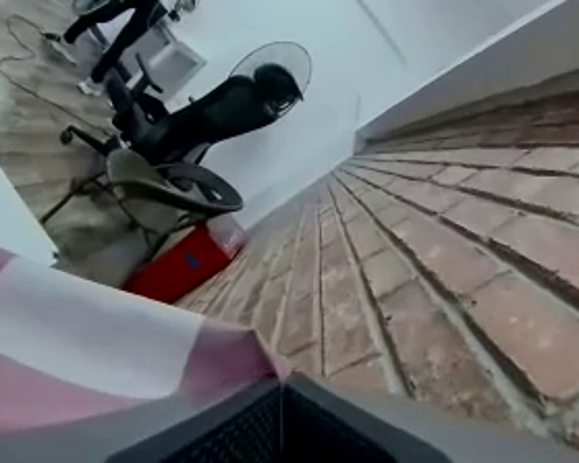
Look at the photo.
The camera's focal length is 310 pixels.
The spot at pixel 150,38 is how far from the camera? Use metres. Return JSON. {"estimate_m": 2.527}
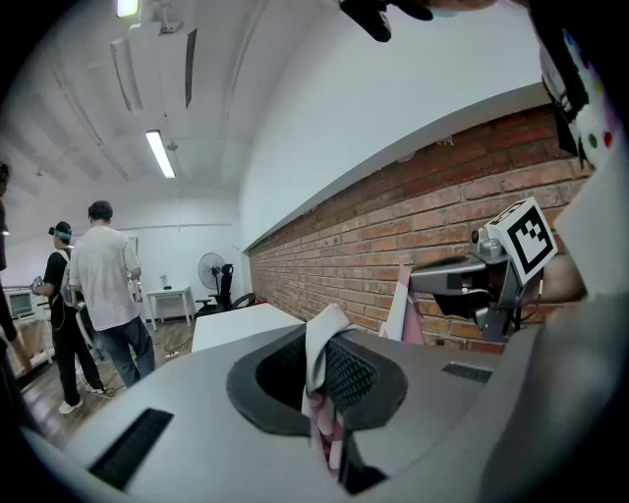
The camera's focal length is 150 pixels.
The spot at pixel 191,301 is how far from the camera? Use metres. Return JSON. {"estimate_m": 2.743}
